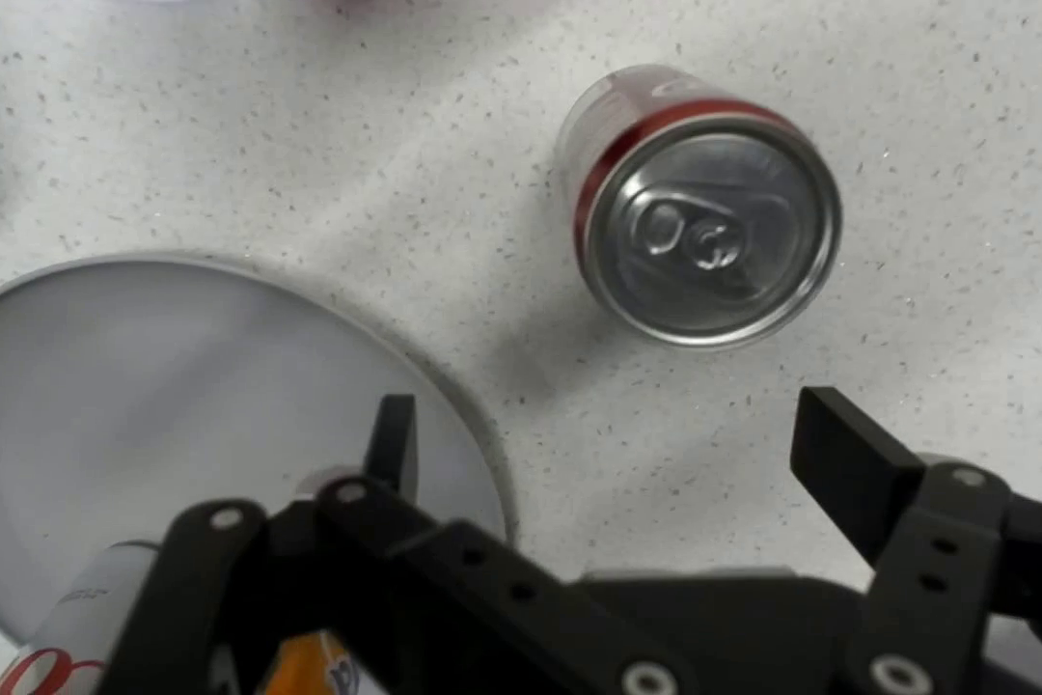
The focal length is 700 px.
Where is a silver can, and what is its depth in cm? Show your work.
Location: (696, 177)
Edge pixels: (639, 330), (739, 98)
Size in the image = sqrt((739 - 639)^2 + (330 - 98)^2) = 253 px
Physical size ≈ 5.3 cm
Depth = focal length * physical size / size in the image = 700 * 5.3 / 253 = 14.7 cm
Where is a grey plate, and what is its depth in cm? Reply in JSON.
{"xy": [143, 387], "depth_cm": 29.6}
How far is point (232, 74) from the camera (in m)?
0.242
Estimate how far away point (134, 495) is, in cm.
32.2
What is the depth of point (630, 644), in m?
0.072
